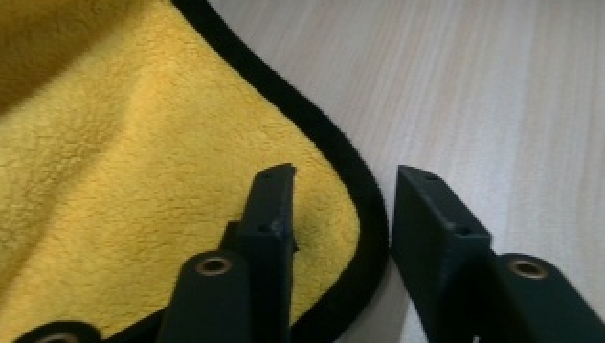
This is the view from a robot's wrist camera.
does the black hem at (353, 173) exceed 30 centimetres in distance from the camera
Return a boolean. false
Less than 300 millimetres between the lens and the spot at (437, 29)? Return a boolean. true
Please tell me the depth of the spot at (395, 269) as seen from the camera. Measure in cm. 11.2 centimetres
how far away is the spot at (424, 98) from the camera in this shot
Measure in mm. 139 millimetres
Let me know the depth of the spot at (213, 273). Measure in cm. 6.6 centimetres
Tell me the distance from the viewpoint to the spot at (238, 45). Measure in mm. 144 millimetres
